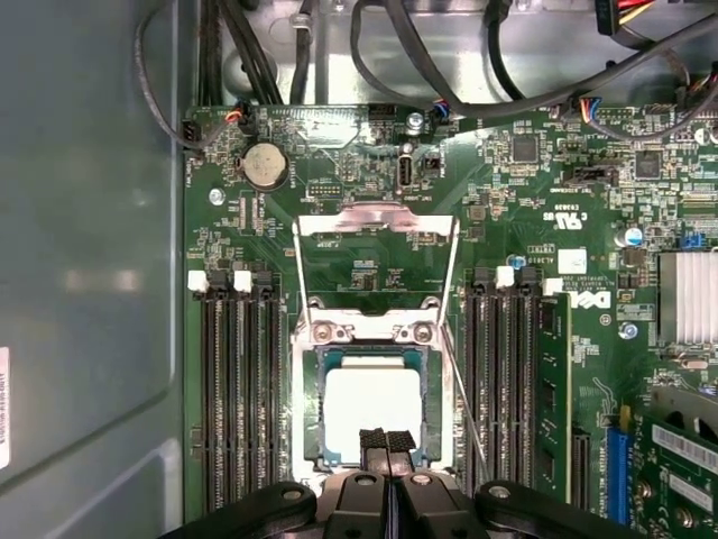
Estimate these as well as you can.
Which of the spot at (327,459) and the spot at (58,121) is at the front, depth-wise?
the spot at (58,121)
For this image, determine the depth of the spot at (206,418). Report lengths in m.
0.209 m
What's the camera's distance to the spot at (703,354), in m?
0.207 m
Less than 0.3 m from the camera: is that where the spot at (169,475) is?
yes
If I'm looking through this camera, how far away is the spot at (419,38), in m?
0.155 m
